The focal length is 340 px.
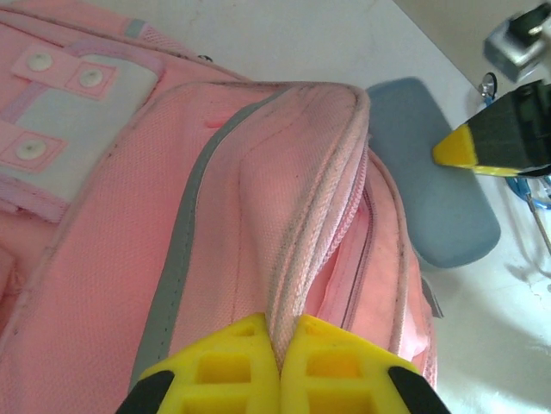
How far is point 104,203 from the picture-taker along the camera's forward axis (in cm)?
19.6

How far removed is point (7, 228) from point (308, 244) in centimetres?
20.4

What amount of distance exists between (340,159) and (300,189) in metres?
0.015

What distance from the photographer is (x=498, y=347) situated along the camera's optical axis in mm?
369

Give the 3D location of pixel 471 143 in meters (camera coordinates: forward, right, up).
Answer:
(0.265, 0.154, 0.048)

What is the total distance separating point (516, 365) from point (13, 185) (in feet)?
1.617

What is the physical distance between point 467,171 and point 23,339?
343mm

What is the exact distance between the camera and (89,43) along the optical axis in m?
0.252

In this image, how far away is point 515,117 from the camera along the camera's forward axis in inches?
9.97

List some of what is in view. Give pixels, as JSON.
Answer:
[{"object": "backpack", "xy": [242, 198]}]

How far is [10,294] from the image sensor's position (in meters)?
0.194

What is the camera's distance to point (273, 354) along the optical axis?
6.9 centimetres

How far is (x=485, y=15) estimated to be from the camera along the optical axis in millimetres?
495

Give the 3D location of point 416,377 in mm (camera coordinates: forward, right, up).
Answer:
(60, 25, -31)

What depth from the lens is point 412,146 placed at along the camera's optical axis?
0.987ft

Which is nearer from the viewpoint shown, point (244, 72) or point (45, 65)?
point (45, 65)

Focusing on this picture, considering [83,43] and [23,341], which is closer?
[23,341]
